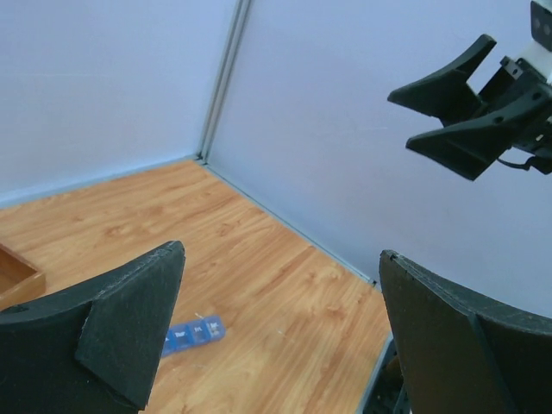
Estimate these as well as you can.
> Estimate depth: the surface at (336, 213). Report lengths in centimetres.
about 92.0 cm
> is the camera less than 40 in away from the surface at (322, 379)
yes
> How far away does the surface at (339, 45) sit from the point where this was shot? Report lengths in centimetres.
about 77.7 cm
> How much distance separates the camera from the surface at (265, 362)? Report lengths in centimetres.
about 55.9 cm
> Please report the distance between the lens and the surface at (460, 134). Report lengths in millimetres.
about 317 mm
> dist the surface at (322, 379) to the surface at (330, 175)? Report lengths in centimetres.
about 50.3 cm
